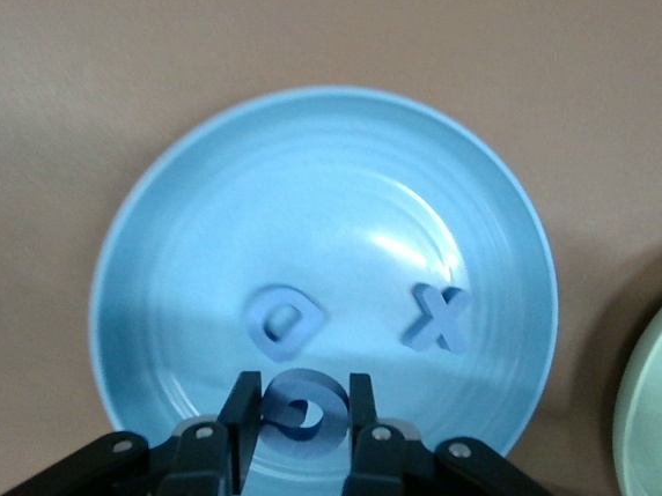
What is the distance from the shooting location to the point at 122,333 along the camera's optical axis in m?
0.18

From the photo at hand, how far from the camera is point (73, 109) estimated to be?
0.19 m

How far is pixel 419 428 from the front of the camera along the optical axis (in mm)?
216

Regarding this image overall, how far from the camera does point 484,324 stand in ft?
0.70

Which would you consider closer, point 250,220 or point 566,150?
point 250,220

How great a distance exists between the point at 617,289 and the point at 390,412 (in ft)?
0.45

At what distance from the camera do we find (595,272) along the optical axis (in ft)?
0.76

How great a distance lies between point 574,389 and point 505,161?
5.00 inches

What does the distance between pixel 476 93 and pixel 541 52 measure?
39 millimetres

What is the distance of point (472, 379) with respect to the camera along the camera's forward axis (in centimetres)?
21.5

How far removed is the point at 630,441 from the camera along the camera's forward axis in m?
0.24

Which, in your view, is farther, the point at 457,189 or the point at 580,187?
the point at 580,187

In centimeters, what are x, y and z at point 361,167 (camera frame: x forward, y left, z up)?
(19.9, -1.4, 3.6)

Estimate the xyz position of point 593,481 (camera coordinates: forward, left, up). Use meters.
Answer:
(0.245, -0.144, -0.128)

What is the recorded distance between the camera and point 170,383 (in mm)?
195

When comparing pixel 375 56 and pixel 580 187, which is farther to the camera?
pixel 580 187

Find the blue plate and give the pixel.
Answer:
[190,191]

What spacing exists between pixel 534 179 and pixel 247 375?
6.46 inches
